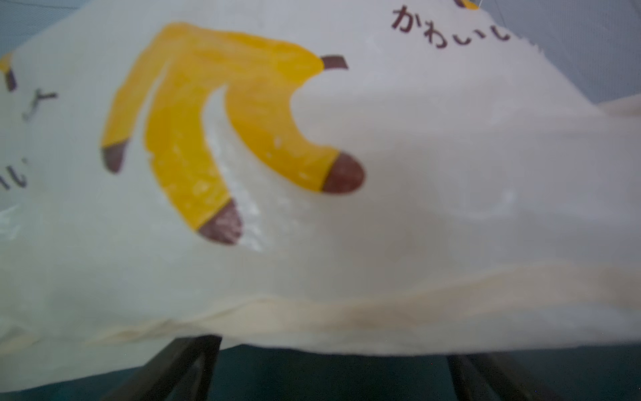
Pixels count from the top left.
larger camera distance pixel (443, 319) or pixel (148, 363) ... pixel (443, 319)
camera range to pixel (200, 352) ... 3.2 inches
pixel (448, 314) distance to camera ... 5.5 inches
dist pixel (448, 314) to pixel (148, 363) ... 5.9 inches
